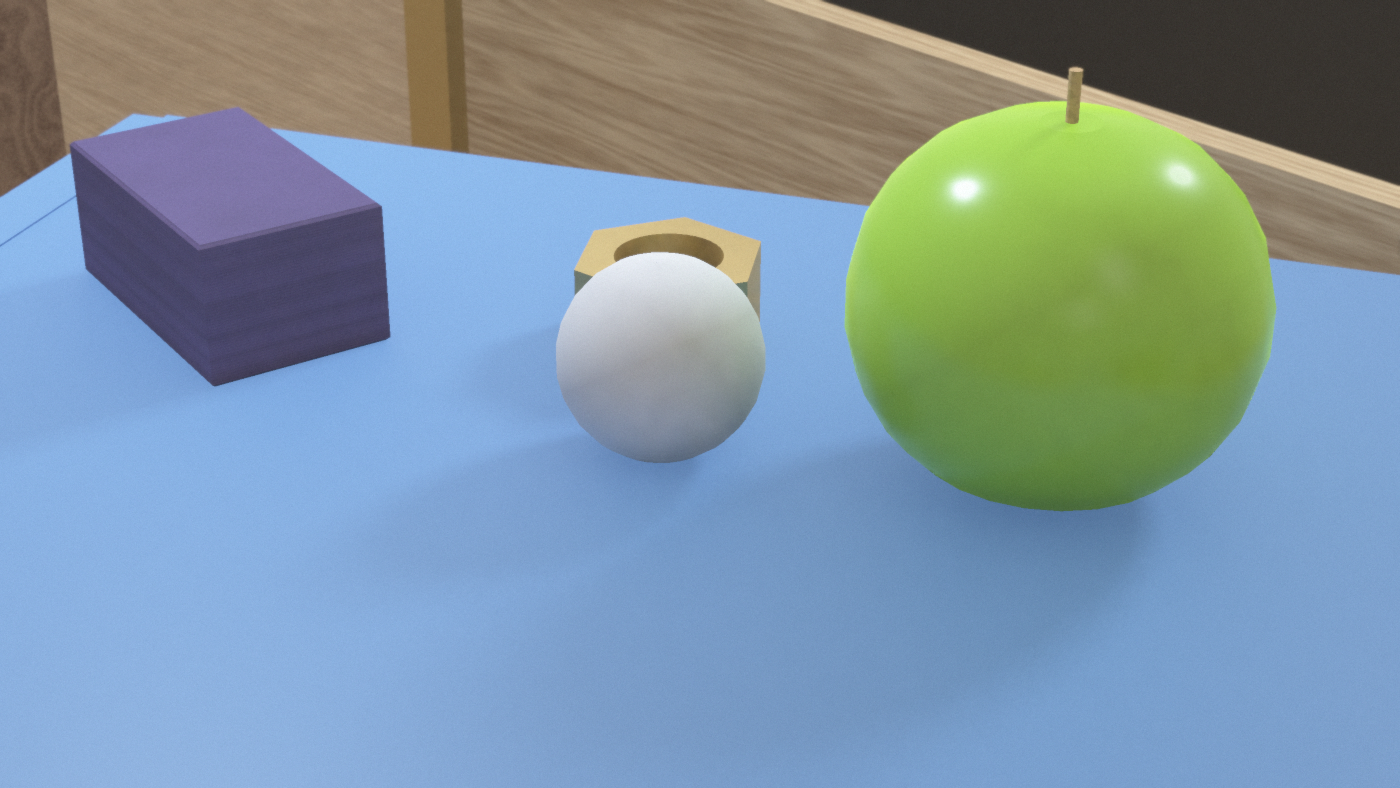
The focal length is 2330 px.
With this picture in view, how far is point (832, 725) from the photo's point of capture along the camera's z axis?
1.292ft

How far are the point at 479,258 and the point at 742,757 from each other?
0.697ft

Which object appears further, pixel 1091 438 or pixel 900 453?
pixel 900 453

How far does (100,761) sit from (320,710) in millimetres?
37

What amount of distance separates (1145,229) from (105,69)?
4.618 meters

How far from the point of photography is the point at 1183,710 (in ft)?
1.305

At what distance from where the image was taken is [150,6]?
5171mm

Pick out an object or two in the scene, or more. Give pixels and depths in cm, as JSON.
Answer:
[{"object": "box", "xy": [232, 243], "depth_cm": 49.3}]

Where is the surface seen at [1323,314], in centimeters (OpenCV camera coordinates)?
(14.5, -1.8, 53.9)

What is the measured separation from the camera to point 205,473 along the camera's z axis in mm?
471

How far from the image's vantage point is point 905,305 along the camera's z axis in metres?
0.427

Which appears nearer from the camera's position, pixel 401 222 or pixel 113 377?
pixel 113 377

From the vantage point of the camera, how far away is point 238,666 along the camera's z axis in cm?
40.9

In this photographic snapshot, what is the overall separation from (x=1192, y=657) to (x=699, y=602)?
0.293 ft

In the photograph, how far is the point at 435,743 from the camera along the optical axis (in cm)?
38.9

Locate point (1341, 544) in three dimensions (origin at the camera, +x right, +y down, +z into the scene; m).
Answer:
(0.123, 0.029, 0.447)

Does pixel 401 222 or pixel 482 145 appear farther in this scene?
pixel 482 145

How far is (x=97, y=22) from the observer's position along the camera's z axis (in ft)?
16.636
